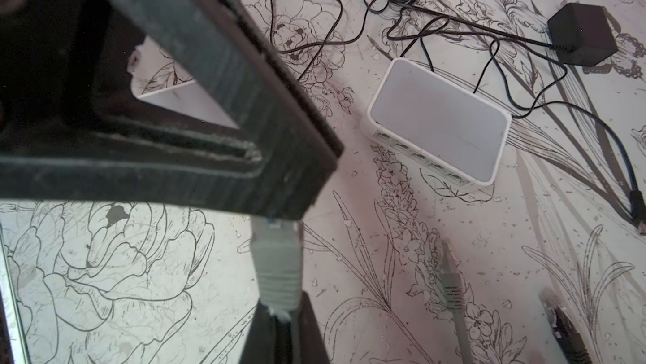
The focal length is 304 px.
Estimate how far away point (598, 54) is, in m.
0.279
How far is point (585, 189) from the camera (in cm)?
24.8
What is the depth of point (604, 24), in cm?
28.2
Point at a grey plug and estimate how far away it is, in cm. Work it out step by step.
Position in the image: (277, 272)
Opposite edges: (254, 269), (301, 269)
Apparent size = 301 - 254 = 47 px
Actual size ≈ 1.3 cm
Depth = focal length * actual size / apparent size = 304 * 1.3 / 47 = 8.4 cm
